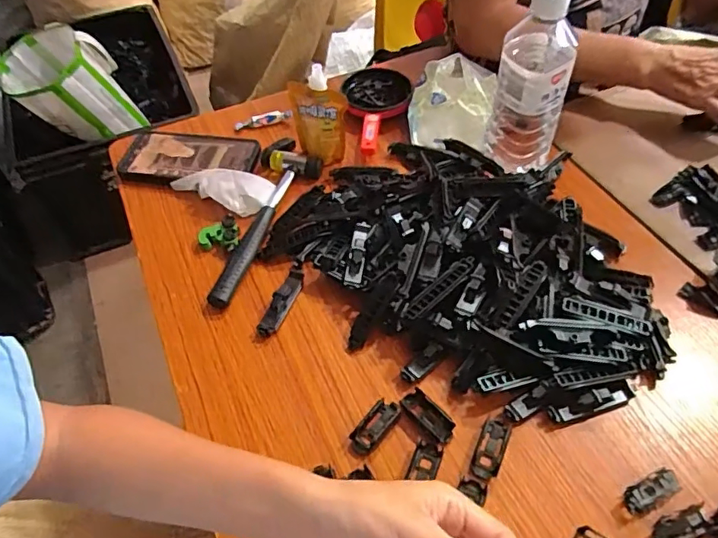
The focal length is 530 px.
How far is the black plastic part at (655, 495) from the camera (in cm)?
39.7
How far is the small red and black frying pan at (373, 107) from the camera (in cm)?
67.8
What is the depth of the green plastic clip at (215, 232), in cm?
56.5
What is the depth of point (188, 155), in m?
0.640
